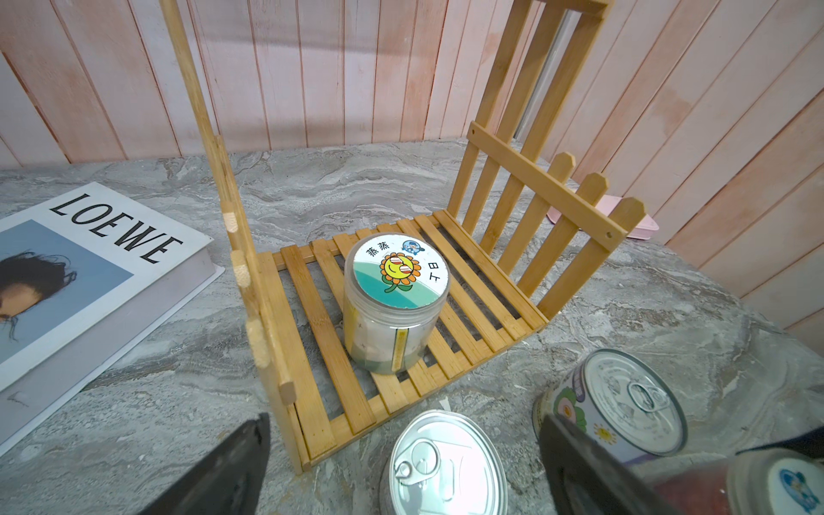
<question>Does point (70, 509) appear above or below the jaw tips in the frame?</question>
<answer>below</answer>
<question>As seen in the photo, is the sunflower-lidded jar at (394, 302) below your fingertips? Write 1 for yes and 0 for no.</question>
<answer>0</answer>
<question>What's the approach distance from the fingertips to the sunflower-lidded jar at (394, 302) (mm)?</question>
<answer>101 millimetres</answer>
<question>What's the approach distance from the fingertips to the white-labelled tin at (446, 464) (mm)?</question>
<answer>46 millimetres</answer>
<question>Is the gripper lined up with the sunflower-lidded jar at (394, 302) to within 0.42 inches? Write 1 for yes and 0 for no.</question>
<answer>0</answer>
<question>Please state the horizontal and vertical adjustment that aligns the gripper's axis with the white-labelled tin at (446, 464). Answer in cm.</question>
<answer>right: 2.6 centimetres and down: 10.0 centimetres</answer>
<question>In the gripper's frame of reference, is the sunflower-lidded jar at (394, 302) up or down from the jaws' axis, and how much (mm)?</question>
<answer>down: 23 millimetres</answer>
